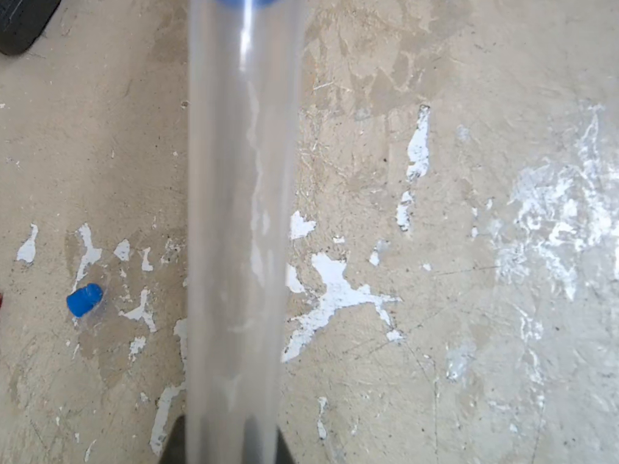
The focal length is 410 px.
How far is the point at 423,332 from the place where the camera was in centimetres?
21.7

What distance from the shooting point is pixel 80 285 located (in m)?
0.272

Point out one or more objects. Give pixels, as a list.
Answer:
- clear test tube (235, 175)

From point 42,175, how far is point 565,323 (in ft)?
1.178

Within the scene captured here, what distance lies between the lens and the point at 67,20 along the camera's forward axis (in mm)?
358

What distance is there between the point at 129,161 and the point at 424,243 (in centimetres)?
21.0

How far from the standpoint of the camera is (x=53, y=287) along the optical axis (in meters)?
0.278

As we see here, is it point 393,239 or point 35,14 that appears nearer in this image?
point 393,239

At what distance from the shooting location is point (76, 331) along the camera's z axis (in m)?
0.263

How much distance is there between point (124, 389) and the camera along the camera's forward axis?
0.801 feet

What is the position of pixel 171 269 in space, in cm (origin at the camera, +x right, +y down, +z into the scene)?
(-9.1, 2.3, 25.8)

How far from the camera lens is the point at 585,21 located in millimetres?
238

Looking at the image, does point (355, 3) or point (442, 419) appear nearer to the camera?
point (442, 419)

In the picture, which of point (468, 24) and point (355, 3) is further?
point (355, 3)

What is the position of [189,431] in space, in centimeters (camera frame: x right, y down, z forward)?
(-1.9, 2.9, 6.4)

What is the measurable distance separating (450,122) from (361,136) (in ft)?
0.152

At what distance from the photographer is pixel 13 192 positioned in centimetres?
31.5

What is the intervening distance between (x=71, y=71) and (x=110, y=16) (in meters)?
0.060
